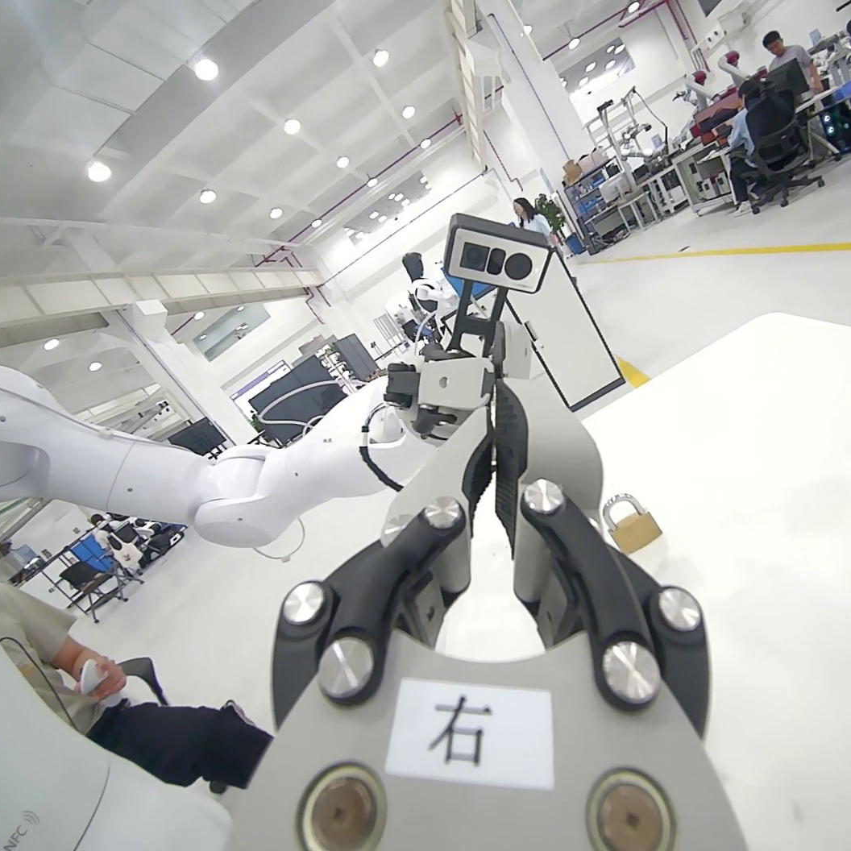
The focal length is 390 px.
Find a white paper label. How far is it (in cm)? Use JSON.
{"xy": [451, 731], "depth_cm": 5.9}
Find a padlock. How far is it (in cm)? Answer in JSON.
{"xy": [637, 530], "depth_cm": 35.8}
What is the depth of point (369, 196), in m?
6.336
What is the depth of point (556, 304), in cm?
207.9
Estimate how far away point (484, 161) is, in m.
6.378
